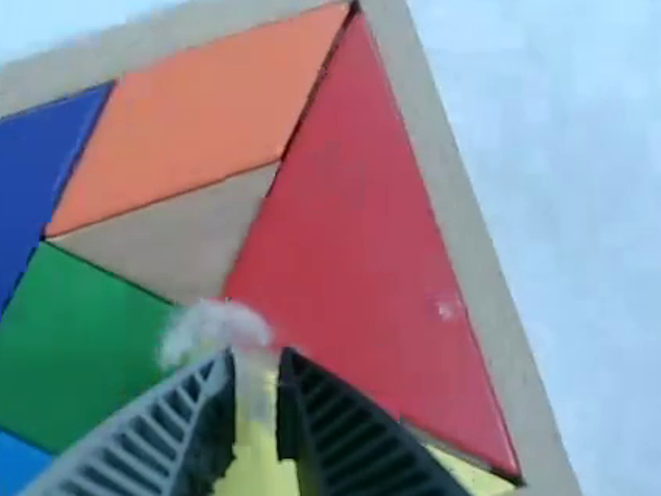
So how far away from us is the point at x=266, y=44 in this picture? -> About 128 millimetres.
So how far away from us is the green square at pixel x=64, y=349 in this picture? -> About 124 millimetres.
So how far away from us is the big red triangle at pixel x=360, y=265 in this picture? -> About 130 millimetres.
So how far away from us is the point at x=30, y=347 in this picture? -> About 124 millimetres.
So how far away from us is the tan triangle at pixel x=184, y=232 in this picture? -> About 126 millimetres.
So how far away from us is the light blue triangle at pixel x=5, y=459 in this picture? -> About 125 millimetres.
